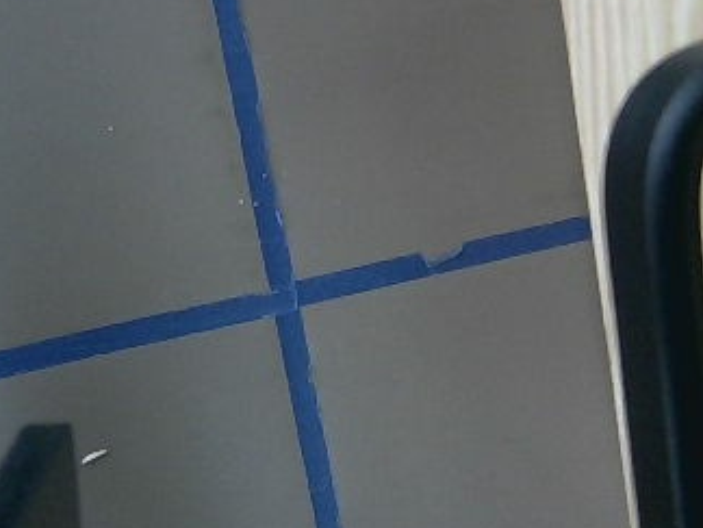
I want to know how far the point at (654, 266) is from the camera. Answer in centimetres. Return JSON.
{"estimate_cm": 13.1}
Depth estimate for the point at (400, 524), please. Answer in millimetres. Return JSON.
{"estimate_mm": 399}
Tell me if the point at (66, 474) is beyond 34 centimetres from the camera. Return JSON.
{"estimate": false}
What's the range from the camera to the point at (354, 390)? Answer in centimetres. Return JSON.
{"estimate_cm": 38.6}
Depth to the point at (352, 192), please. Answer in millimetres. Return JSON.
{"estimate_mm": 372}
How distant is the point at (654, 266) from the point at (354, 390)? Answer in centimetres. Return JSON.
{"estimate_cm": 26.1}
